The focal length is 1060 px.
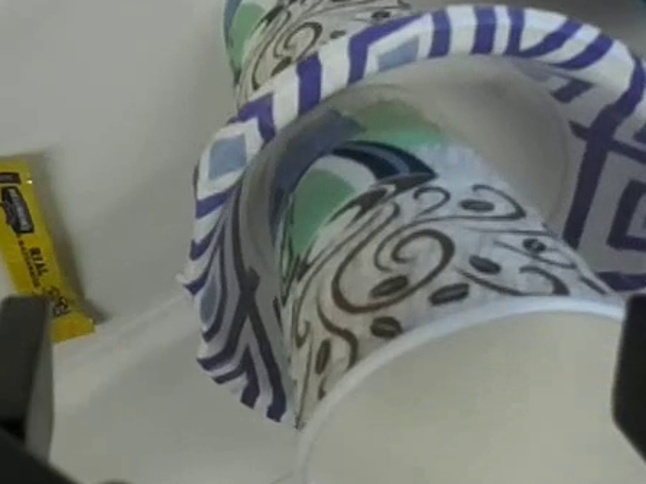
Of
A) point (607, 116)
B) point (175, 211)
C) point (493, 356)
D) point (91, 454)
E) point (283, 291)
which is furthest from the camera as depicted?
point (91, 454)

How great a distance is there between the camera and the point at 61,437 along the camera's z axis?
0.548 metres

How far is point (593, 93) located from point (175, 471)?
1.214ft

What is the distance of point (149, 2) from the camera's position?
398 mm

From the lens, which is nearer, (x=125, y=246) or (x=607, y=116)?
(x=607, y=116)

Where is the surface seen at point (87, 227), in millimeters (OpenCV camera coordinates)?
(-105, -6, 462)

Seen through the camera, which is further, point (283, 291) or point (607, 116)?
point (607, 116)

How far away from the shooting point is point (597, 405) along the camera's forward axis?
24.3 cm

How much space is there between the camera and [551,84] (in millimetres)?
312

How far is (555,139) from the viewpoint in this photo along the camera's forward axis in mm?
337

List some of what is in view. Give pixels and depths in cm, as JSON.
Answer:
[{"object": "yellow packet", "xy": [26, 247], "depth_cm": 45.1}, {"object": "cup", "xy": [424, 255], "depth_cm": 23.9}, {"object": "bowl", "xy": [636, 176], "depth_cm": 32.2}]

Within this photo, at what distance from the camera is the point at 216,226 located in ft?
0.943

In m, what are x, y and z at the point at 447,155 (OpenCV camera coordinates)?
(0.031, -0.022, 0.278)

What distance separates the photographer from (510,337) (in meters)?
0.225

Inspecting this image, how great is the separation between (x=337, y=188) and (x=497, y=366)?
6.7 cm

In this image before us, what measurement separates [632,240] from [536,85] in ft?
0.187

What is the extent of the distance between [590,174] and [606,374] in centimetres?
11.3

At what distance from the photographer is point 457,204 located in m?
0.255
